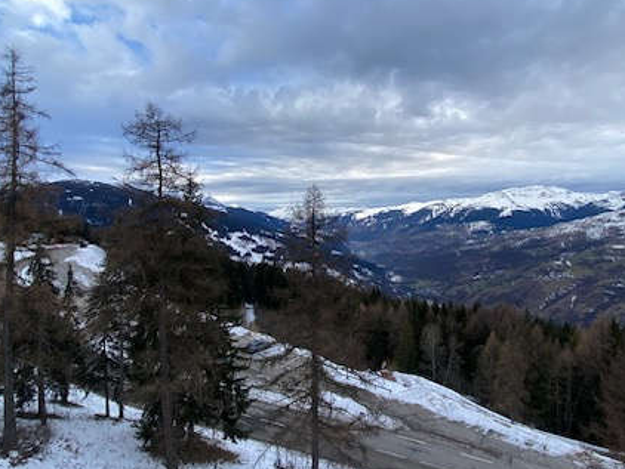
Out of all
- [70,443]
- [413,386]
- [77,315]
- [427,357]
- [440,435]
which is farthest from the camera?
[427,357]

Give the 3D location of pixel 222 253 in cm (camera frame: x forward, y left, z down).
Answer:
(1590, 308, 65)

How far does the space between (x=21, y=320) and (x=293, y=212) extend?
953 cm

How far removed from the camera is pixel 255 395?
39762 millimetres

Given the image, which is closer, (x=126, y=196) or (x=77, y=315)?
(x=126, y=196)

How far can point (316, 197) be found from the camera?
14.6 m

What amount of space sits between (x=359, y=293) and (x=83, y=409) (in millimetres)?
22101

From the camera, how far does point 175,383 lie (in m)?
15.4

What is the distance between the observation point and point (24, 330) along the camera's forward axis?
16178 millimetres

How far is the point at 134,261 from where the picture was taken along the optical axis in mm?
14717

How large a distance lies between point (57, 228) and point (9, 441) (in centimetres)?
710

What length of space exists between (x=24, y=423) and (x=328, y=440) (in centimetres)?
1343

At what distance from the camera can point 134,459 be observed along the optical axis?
1875 centimetres

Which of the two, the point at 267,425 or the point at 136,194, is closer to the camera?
the point at 136,194

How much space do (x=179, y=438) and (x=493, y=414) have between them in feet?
93.7

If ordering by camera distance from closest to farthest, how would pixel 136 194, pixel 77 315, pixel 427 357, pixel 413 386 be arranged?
1. pixel 136 194
2. pixel 77 315
3. pixel 413 386
4. pixel 427 357

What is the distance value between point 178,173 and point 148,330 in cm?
621

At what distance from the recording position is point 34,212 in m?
14.7

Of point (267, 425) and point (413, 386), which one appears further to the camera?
point (413, 386)

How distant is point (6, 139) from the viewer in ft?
46.0

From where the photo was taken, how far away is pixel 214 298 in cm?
1609

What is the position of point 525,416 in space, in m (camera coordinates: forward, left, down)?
(45.20, -20.97, 17.90)

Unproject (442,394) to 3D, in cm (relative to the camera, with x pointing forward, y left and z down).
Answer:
(4081, -1153, 1415)
